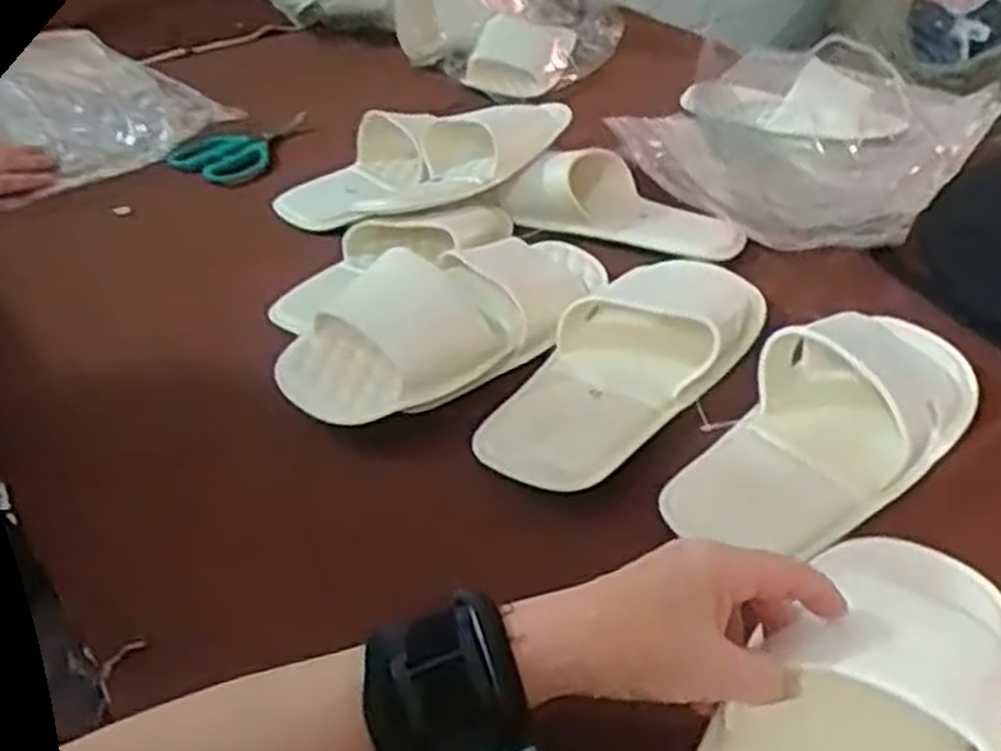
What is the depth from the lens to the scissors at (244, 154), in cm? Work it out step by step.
Opposite edges: (165, 158), (301, 126)
Physical size parallel to the image plane ≈ 14.0 cm
Size in the image = sqrt((301 - 165)^2 + (158 - 126)^2) = 140 px
Focal length ≈ 940 px
Distance from the camera = focal length * physical size / size in the image = 940 * 14.0 / 140 = 94.0 cm
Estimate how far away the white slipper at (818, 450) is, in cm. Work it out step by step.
Opposite edges: (907, 321), (751, 547)
Physical size parallel to the image plane ≈ 17.3 cm
Size in the image = sqrt((907 - 751)^2 + (547 - 321)^2) = 275 px
Distance from the camera = focal length * physical size / size in the image = 940 * 17.3 / 275 = 59.1 cm
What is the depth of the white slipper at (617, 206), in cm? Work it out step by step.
Opposite edges: (496, 190), (745, 238)
Physical size parallel to the image plane ≈ 21.8 cm
Size in the image = sqrt((745 - 496)^2 + (238 - 190)^2) = 254 px
Distance from the camera = focal length * physical size / size in the image = 940 * 21.8 / 254 = 80.7 cm
